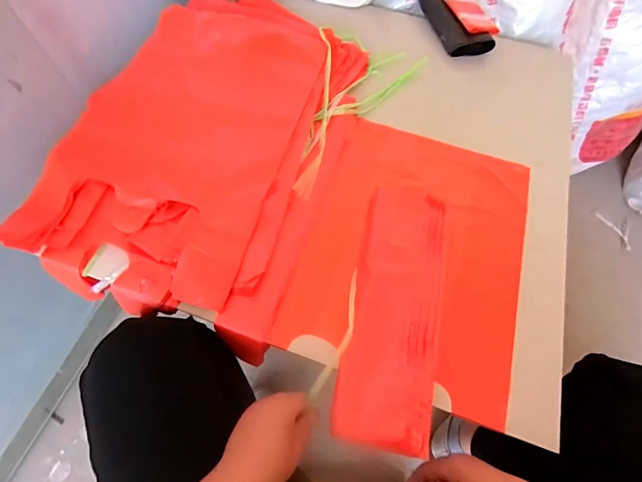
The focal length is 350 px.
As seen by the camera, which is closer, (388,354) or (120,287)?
(388,354)

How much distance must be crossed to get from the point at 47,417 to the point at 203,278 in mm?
602

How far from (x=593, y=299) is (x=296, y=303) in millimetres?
951

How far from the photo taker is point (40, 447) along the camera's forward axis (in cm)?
73.6

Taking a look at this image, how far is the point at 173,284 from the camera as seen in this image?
47.5cm

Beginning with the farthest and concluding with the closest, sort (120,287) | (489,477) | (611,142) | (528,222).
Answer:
1. (611,142)
2. (528,222)
3. (120,287)
4. (489,477)

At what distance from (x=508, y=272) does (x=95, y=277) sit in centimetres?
60.4

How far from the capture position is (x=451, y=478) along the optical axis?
402mm

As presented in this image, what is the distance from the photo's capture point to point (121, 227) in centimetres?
50.6

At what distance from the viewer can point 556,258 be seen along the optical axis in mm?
533

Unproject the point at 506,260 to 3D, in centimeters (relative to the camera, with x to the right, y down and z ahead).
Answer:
(28.2, 3.0, 53.5)

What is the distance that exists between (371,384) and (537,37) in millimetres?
846

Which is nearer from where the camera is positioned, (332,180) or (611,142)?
(332,180)

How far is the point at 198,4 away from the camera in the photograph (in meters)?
0.71

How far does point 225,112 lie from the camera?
57.5cm

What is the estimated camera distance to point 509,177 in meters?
0.60

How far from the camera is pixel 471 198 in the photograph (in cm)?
57.4

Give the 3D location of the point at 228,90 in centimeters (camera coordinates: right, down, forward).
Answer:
(-15.4, -25.0, 58.1)

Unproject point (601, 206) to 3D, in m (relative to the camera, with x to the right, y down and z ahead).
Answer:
(0.863, -0.106, 1.077)

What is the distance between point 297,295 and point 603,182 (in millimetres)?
1126

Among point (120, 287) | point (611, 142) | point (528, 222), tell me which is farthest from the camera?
point (611, 142)

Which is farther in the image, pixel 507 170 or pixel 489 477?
pixel 507 170

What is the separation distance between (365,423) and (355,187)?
343mm
